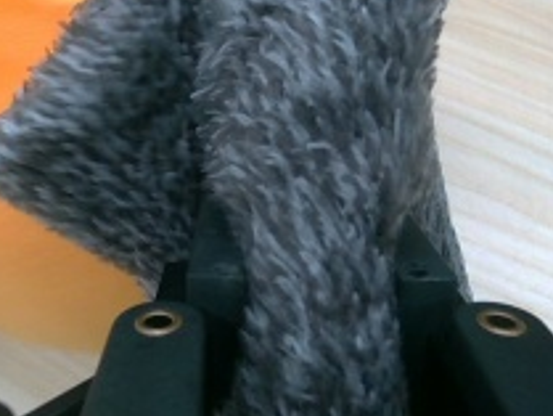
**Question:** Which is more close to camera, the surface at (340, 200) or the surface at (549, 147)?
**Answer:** The surface at (340, 200)

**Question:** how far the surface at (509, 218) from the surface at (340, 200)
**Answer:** About 15.4 cm

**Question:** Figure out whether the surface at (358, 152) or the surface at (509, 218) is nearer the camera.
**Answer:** The surface at (358, 152)

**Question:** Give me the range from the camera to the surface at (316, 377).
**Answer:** About 7.4 cm

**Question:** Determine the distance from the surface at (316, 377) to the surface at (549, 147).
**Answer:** About 18.7 cm

